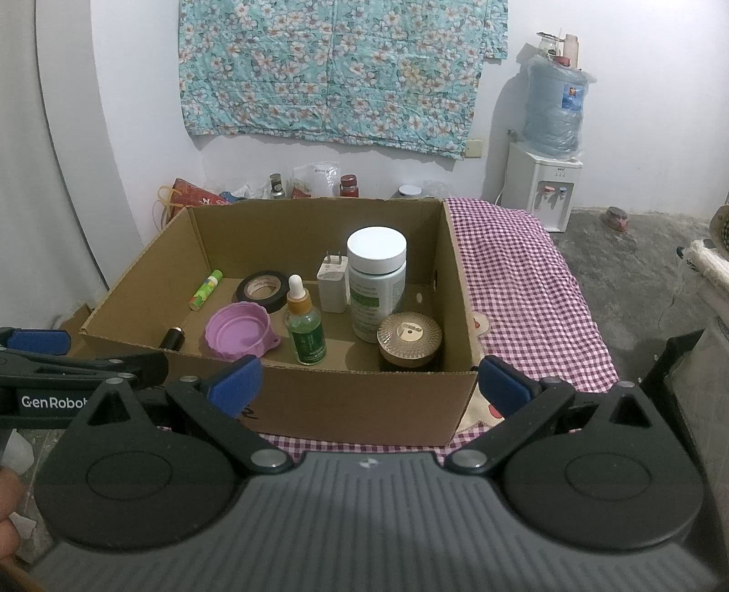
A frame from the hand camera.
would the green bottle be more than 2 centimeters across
Yes
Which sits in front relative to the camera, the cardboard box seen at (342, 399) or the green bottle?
The cardboard box
